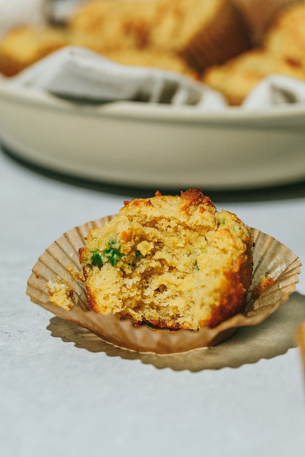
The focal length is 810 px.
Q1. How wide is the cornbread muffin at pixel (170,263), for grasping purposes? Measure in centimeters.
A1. Approximately 6.6 centimetres

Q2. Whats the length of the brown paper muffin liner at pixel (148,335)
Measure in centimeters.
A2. Approximately 10.2 centimetres

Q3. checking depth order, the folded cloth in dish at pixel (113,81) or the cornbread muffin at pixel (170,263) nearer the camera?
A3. The cornbread muffin

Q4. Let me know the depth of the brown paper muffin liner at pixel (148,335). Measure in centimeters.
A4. Approximately 29.2 centimetres

